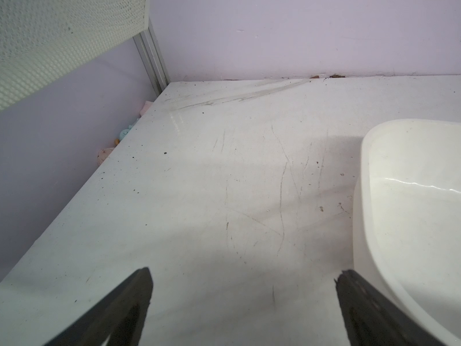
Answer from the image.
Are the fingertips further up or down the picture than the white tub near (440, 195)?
Down
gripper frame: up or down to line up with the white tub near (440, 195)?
Down
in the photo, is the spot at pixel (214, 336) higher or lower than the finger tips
Lower
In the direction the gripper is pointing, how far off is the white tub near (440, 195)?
Approx. 10.2cm
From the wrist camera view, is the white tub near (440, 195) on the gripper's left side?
No
